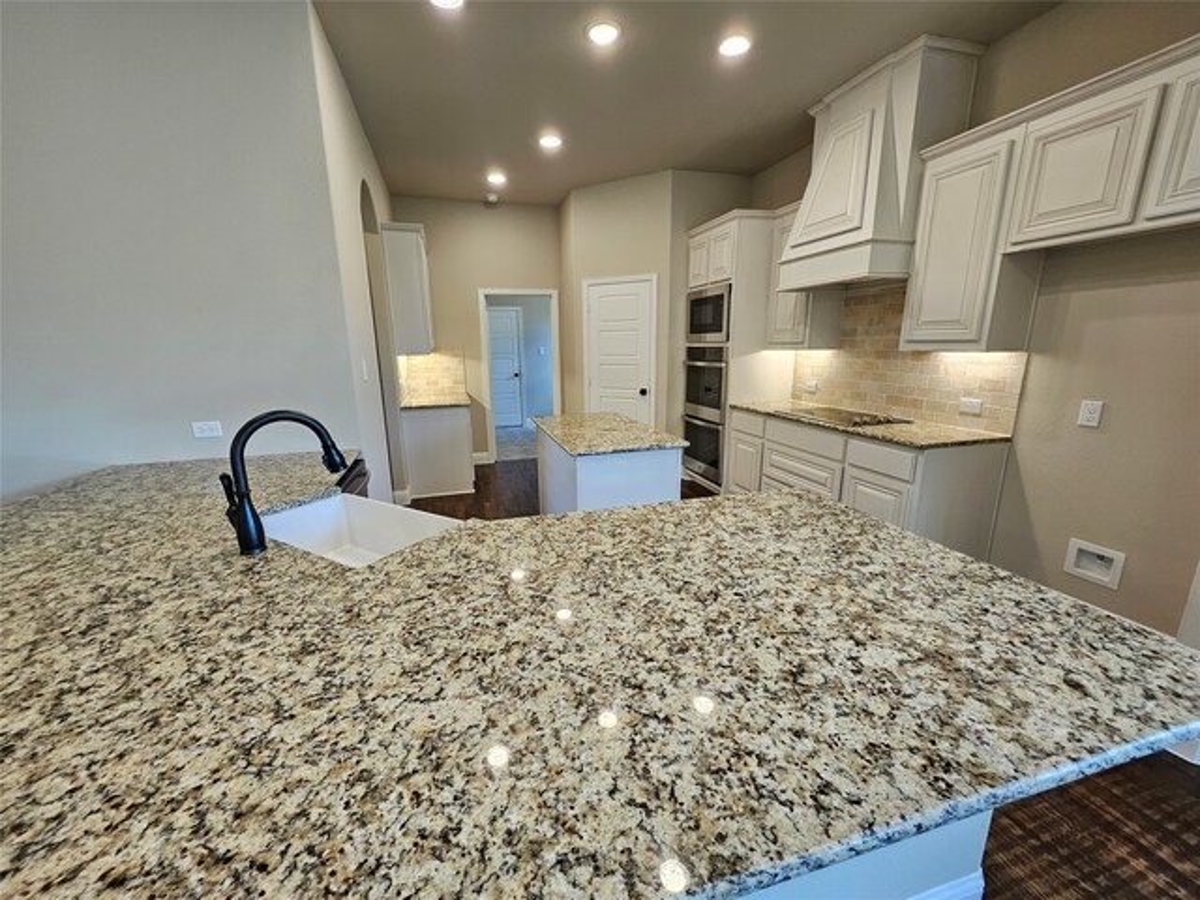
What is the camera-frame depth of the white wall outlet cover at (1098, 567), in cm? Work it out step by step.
Opposite edges: (1066, 553), (1122, 571)
Physical size parallel to the image plane: about 26.3 cm
Apparent size = sqrt((1122 - 1066)^2 + (571 - 553)^2) = 59 px
Focal length: about 470 px
Distance from the camera = focal length * physical size / apparent size = 470 * 26.3 / 59 = 209.5 cm
